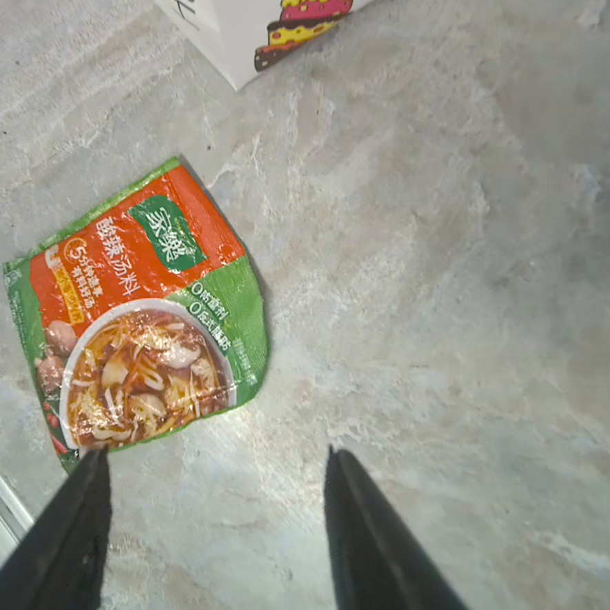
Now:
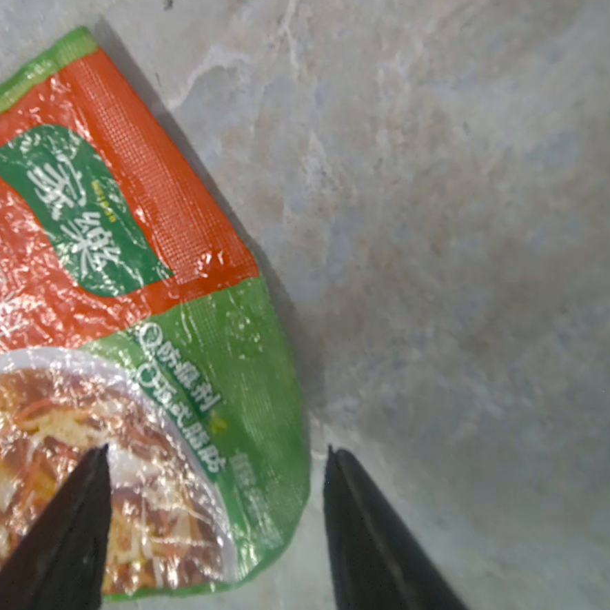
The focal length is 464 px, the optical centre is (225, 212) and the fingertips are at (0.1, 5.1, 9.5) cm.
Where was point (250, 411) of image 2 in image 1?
[242, 318]
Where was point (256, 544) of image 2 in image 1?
[245, 384]
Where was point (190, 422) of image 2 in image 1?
[214, 326]
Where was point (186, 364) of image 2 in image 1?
[213, 299]
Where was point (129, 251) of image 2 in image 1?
[189, 249]
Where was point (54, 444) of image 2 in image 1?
[147, 348]
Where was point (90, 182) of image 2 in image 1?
[173, 219]
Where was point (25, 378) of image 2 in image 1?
[134, 316]
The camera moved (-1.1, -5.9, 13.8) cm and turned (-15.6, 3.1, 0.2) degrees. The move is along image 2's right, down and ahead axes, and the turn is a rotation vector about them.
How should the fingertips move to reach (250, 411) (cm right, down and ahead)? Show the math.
Same point in image 1: (242, 318)
Lens distortion: small
Corrected for the turn = (242, 318) rotated by (15.6, -3.1, -0.2) degrees = (217, 190)
Disparity in y = 190 − 411 = -221 px
Pixels from centre = 190 − 212 = -22 px
Depth = (focal length × move down − pixels from centre × move ahead) ÷ disparity = (464 × (-5.9) − (-22) × 13.8) ÷ (-221) = (-2737.6 − (-303.6)) ÷ (-221) = -2434 ÷ (-221) = 11.0 cm
Right of the camera ≈ 0.6 cm
Down from the camera ≈ 4.4 cm
Offset = (right, down, depth) − fingertips = (0.6, 4.4, 11.0) − (0.1, 5.1, 9.5) = (0.5, -0.7, 1.5) cm
Between the fingers? no
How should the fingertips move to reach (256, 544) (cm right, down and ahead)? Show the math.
Same point in image 1: (245, 384)
Lens distortion: small
Corrected for the turn = (245, 384) rotated by (15.6, -3.1, -0.2) degrees = (220, 250)
Disparity in y = 250 − 544 = -294 px
Pixels from centre = 250 − 212 = 38 px
Depth = (focal length × move down − pixels from centre × move ahead) ÷ disparity = (464 × (-5.9) − 38 × 13.8) ÷ (-294) = (-2737.6 − 524.4) ÷ (-294) = -3262 ÷ (-294) = 11.1 cm
Right of the camera ≈ 0.8 cm
Down from the camera ≈ 7.4 cm
Offset = (right, down, depth) − fingertips = (0.8, 7.4, 11.1) − (0.1, 5.1, 9.5) = (0.7, 2.3, 1.6) cm
Between the fingers? no
